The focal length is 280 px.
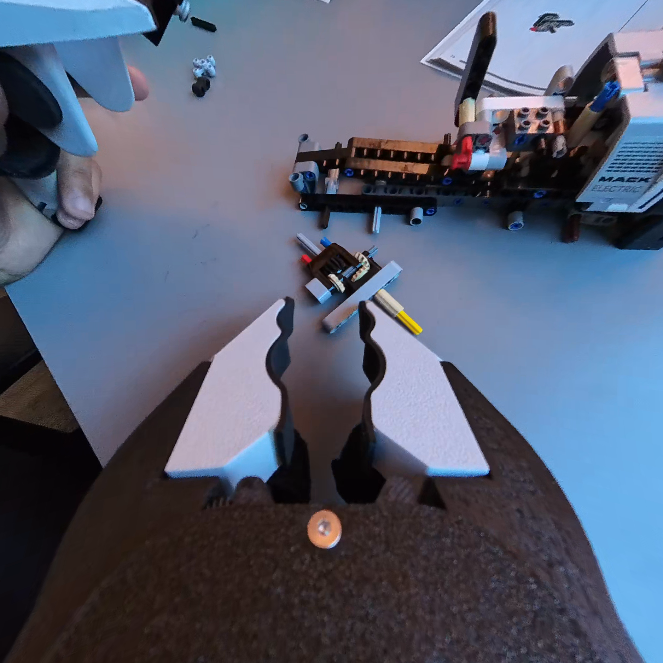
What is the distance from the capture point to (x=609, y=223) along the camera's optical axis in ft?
0.529

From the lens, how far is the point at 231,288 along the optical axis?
178mm

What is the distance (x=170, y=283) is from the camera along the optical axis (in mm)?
184

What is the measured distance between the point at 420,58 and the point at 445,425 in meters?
0.285

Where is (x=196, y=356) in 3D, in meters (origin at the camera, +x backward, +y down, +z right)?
(-0.166, 0.015, -0.079)

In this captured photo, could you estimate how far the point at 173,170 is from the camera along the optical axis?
21.5 cm

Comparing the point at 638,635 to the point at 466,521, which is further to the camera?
the point at 638,635

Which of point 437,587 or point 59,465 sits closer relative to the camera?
point 437,587

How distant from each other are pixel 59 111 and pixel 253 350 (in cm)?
12.9

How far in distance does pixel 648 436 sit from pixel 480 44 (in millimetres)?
189

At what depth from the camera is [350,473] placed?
13.8 centimetres

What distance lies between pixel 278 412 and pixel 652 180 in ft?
0.587

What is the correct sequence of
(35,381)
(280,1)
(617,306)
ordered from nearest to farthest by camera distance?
1. (617,306)
2. (280,1)
3. (35,381)

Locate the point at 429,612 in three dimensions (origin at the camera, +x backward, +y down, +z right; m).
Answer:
(-0.041, 0.040, 0.014)

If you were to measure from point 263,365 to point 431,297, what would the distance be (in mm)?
110

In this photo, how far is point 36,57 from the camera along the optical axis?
10.1 centimetres

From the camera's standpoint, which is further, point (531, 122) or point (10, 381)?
point (10, 381)

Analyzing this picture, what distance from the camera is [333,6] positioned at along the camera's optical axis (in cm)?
25.7

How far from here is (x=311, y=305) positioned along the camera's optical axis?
16.9 cm

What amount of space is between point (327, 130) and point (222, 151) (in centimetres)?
8.1

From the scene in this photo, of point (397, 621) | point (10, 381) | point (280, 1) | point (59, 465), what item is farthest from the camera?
point (280, 1)

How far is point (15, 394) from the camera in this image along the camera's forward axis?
0.937 metres

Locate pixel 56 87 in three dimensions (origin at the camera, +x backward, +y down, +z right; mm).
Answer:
(-109, -94, -106)
